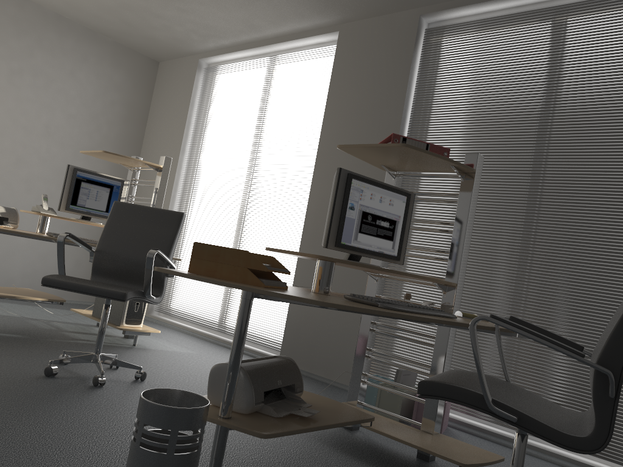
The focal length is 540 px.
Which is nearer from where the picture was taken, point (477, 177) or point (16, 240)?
point (477, 177)

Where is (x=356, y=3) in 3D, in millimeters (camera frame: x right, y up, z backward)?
(359, 1841, -4326)

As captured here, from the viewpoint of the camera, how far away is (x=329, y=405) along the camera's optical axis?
2.26 meters

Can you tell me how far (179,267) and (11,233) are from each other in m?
2.26

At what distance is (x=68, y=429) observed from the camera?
2.22m

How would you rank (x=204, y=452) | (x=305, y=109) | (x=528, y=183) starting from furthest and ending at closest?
(x=305, y=109), (x=528, y=183), (x=204, y=452)

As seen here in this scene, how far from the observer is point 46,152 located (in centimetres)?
566

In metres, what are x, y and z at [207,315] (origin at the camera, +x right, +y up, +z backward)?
(-1.03, -0.81, -5.31)

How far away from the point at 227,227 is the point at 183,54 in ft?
7.10

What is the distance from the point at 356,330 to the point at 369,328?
1.10m

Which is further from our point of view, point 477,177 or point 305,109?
point 305,109

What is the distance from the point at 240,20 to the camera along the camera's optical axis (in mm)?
5018

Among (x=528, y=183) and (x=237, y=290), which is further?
(x=237, y=290)

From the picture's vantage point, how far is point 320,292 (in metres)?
2.23

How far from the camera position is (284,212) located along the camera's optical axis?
502 centimetres

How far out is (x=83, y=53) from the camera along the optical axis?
19.2 ft

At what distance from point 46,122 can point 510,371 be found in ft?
16.5

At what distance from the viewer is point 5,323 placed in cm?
417

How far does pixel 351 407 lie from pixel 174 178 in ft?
13.9

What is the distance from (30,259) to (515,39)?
16.4 feet

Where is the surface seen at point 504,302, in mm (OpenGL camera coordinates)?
(1241, -444, -3467)

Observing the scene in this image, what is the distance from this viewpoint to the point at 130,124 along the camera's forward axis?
634cm

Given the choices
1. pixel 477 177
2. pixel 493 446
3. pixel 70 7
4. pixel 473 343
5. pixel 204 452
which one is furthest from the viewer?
pixel 70 7
